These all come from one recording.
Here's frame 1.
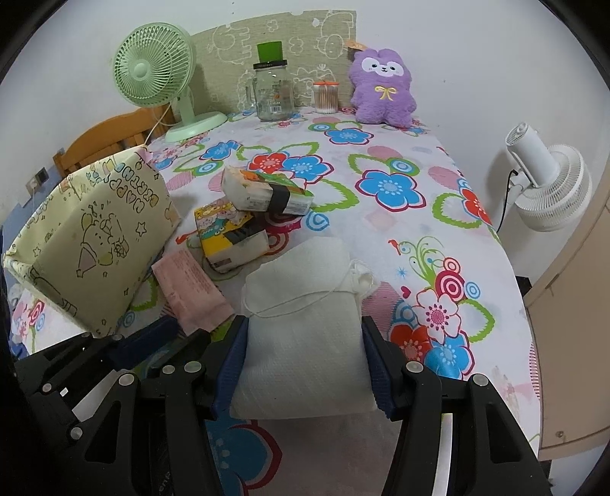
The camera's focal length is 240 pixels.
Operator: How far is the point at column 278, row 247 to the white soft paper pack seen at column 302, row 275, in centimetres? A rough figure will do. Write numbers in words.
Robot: nine centimetres
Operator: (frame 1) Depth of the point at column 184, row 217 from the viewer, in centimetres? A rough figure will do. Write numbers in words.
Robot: twenty-four centimetres
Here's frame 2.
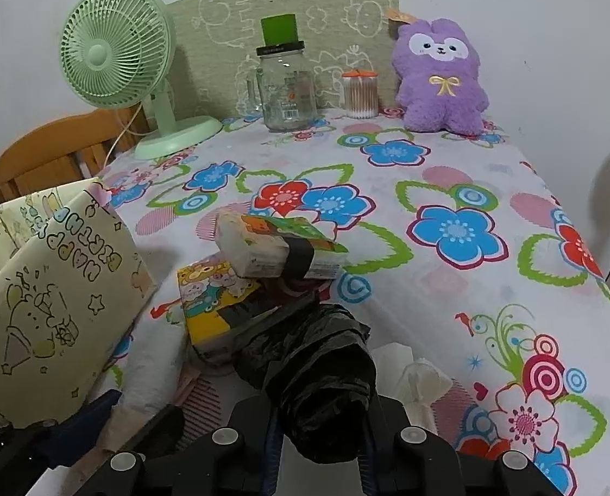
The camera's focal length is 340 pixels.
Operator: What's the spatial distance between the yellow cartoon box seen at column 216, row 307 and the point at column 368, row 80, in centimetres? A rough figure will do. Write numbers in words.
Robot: forty-five centimetres
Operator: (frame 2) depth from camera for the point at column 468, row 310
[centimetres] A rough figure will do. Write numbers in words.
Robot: eighteen centimetres
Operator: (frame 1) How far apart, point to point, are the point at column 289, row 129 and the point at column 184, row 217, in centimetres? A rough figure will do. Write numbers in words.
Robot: twenty-eight centimetres
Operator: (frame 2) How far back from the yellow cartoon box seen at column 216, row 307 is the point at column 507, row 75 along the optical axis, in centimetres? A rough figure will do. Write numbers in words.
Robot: twenty-nine centimetres
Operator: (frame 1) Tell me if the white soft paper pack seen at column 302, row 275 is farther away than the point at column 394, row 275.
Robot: nope
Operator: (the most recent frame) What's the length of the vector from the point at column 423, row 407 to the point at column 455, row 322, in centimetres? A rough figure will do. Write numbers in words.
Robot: seven centimetres
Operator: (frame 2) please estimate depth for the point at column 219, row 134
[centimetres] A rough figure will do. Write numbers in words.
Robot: fifty-six centimetres
